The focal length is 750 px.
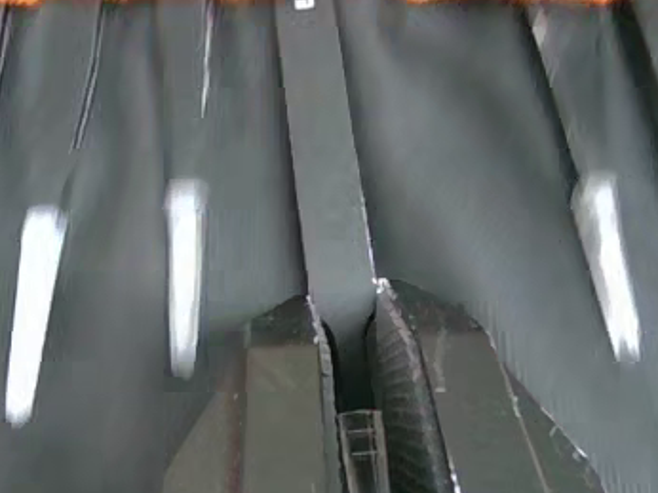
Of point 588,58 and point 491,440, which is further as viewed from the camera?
point 588,58

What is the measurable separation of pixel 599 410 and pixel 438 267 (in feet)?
0.099

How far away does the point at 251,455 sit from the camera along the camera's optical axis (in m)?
0.064

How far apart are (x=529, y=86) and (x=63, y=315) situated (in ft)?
0.269

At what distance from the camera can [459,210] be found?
11.4 cm

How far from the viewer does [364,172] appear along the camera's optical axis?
0.115m

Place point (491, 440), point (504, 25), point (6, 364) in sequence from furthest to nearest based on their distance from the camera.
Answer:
point (504, 25)
point (6, 364)
point (491, 440)

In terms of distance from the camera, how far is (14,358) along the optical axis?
0.101 meters

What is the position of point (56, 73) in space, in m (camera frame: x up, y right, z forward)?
(0.027, -0.043, 0.115)

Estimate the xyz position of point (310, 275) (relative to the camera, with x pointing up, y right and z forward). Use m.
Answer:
(-0.004, -0.002, 0.099)

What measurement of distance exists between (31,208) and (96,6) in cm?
3.6

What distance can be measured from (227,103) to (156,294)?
33 millimetres

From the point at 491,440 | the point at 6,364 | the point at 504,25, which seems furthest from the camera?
the point at 504,25

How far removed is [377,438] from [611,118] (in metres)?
0.069

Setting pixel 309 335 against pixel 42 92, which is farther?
pixel 42 92

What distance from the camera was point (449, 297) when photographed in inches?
4.36

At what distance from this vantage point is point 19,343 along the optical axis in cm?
10.2

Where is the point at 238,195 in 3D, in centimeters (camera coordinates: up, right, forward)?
(0.8, -1.4, 11.3)

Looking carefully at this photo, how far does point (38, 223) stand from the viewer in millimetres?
107

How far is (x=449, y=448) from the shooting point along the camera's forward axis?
2.55 inches

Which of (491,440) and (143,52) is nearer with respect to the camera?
(491,440)

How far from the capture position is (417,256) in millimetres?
111

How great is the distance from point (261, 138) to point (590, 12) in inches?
2.42
